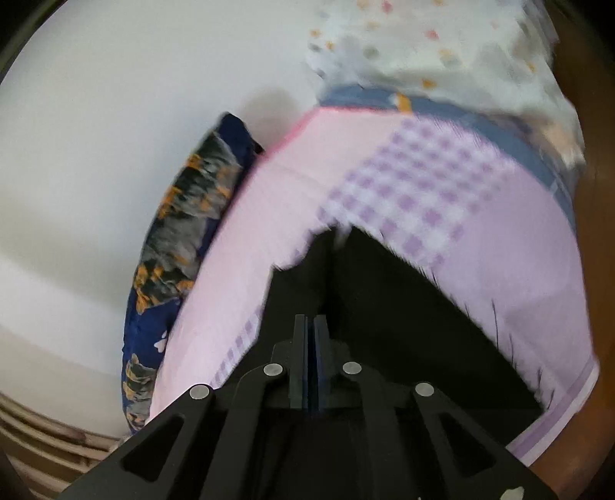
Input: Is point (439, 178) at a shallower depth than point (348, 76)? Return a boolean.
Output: true
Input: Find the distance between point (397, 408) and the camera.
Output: The camera is 2.5 inches from point (397, 408).
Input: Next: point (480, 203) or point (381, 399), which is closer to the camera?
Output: Point (381, 399) is nearer.
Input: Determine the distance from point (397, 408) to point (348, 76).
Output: It comes to 21.7 inches.
